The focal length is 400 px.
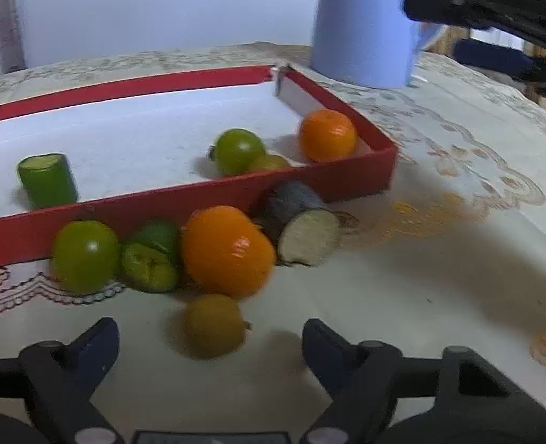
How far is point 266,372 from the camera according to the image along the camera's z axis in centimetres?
15.6

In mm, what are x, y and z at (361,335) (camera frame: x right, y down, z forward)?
(42, 52, 176)

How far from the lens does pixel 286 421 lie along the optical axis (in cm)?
13.9

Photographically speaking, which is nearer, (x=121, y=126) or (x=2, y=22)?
(x=121, y=126)

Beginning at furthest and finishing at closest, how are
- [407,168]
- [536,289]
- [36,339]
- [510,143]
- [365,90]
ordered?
[365,90] → [510,143] → [407,168] → [536,289] → [36,339]

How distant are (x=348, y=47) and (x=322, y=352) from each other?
465 millimetres

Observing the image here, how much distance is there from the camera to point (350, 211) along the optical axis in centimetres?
25.7

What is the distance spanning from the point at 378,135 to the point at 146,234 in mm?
188

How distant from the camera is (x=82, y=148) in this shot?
28.9 cm

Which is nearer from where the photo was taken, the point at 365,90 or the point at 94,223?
the point at 94,223

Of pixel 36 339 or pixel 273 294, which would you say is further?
pixel 273 294

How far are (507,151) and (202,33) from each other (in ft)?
3.029

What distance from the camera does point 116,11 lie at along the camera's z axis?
989mm

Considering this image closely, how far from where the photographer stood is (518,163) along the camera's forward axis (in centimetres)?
37.2

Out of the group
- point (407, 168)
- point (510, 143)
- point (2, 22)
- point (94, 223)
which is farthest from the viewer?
point (2, 22)

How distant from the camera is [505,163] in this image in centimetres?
36.2

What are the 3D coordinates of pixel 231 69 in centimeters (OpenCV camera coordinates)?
(-3.8, -15.1, 37.3)

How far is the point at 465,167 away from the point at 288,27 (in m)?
0.867

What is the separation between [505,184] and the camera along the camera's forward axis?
0.324m

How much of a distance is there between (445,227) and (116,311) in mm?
213

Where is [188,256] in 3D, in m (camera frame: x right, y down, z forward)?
(-0.037, 0.015, 0.169)

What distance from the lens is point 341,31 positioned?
48.5 centimetres

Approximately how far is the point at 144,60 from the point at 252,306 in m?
0.482
